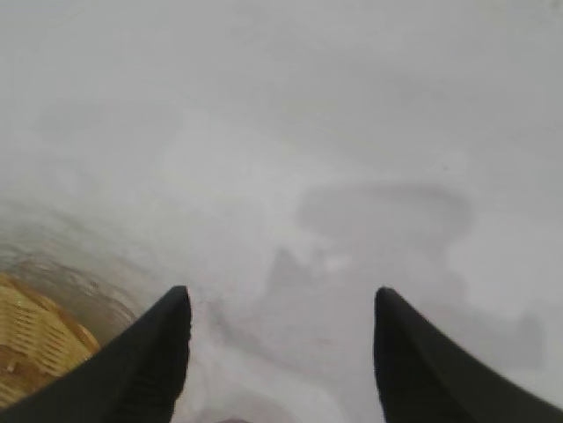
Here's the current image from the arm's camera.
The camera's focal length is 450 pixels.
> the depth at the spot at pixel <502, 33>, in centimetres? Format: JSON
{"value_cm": 23.0}
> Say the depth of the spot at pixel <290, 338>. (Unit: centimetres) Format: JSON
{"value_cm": 23.1}
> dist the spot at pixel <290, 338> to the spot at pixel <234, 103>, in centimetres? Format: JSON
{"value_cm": 13.2}
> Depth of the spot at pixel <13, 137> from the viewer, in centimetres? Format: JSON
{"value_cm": 28.4}
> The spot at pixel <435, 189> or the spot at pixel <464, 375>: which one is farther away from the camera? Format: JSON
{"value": "spot at pixel <435, 189>"}
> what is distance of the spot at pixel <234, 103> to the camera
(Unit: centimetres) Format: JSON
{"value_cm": 25.6}
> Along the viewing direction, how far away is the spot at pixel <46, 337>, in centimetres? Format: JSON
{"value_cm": 24.6}
